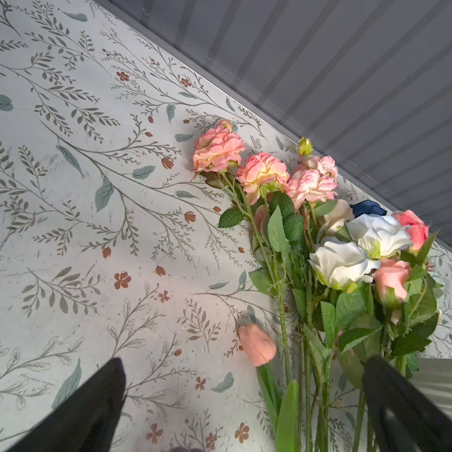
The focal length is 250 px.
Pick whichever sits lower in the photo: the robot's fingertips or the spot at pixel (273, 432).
The spot at pixel (273, 432)
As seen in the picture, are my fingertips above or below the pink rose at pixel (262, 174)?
Below
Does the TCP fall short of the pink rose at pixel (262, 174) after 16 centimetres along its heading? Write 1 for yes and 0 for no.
1
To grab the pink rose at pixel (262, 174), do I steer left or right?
Right
